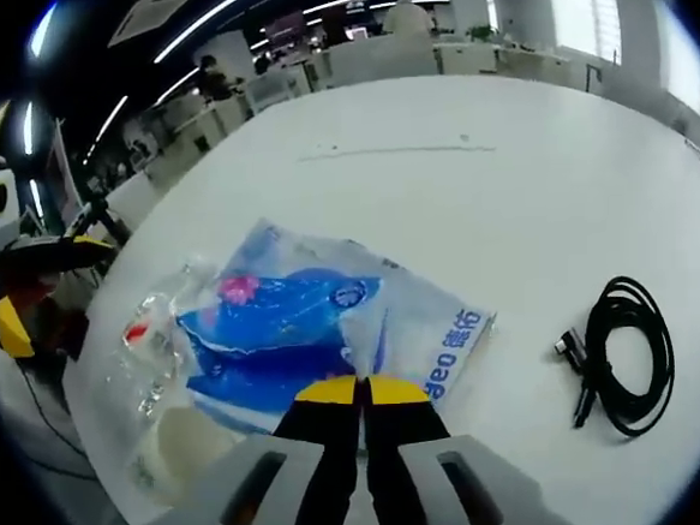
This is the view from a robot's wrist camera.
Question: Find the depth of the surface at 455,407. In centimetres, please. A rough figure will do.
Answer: 12 centimetres.

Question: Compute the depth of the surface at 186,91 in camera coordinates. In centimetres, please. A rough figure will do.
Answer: 322 centimetres.

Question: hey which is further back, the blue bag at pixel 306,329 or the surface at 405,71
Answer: The surface at 405,71.

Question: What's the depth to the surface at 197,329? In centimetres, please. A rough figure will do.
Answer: 15 centimetres.

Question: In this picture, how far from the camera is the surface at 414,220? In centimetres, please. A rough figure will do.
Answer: 22 centimetres.

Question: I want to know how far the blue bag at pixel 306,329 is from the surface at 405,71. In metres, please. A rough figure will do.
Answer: 1.07 metres.

